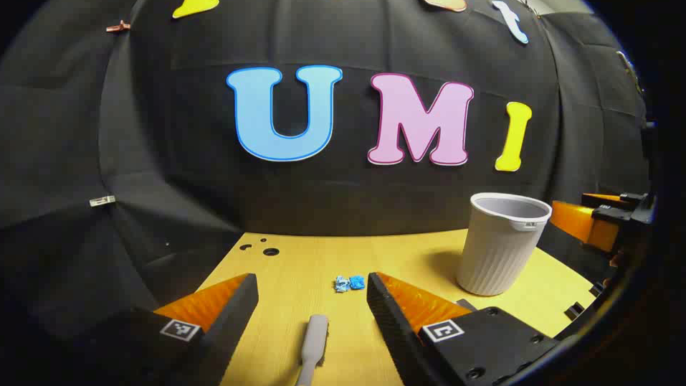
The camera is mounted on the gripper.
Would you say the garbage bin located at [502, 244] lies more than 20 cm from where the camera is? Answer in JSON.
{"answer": true}

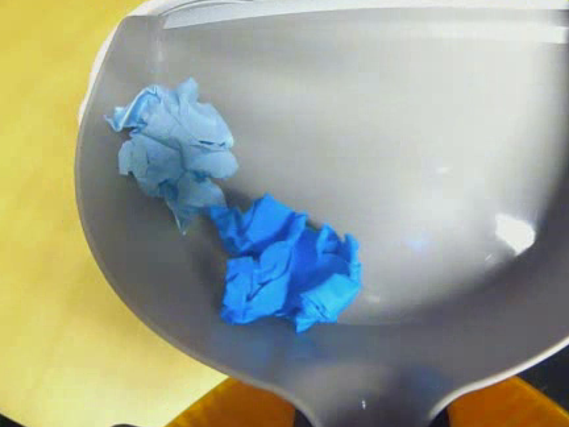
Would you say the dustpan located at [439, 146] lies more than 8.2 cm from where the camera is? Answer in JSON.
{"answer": true}

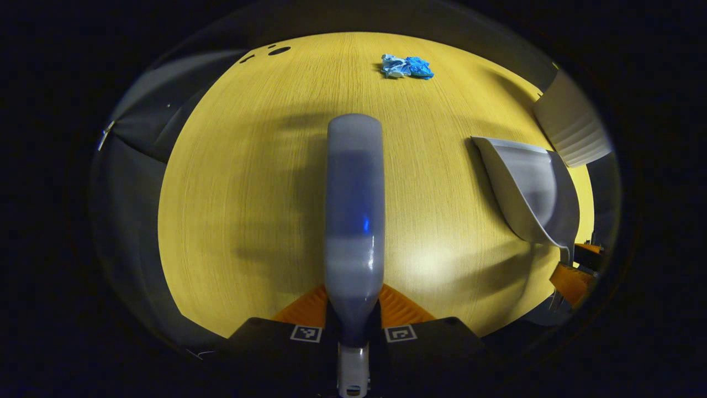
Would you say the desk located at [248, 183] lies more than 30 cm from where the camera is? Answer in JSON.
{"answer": false}

